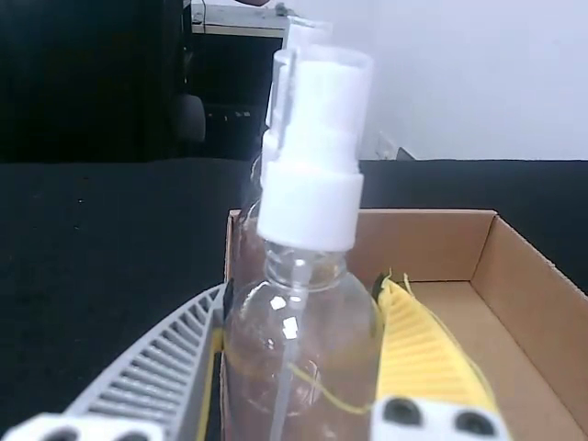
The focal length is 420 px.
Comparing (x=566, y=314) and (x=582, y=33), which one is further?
(x=582, y=33)

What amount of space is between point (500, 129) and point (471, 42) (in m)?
0.24

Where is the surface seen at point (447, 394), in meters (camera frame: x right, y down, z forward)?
(0.033, 0.036, 0.083)

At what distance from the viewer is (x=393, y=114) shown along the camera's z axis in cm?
142.8

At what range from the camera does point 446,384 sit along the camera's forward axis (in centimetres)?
8.6

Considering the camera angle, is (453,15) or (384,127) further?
(384,127)

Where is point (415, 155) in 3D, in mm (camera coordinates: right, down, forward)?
(408, -182, 1292)

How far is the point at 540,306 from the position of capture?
0.699 feet

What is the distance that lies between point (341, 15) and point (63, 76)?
4.223ft

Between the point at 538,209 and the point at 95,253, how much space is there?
37.8 cm

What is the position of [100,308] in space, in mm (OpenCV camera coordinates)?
(-99, 51, 229)

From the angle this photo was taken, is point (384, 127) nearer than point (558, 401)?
No

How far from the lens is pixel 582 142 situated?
737mm

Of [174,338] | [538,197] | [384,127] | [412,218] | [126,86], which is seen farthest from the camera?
[384,127]

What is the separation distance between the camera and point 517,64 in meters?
0.88

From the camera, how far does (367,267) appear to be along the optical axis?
0.847 ft

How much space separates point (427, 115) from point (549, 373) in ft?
3.67

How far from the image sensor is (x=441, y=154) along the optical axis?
1155 millimetres

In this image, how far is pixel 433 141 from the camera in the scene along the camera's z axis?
119.7 cm

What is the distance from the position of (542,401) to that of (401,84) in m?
1.29

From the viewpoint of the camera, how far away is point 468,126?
1.05 meters

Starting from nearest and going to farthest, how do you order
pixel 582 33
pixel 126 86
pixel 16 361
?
pixel 16 361 < pixel 126 86 < pixel 582 33

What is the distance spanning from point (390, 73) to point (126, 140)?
3.691 ft
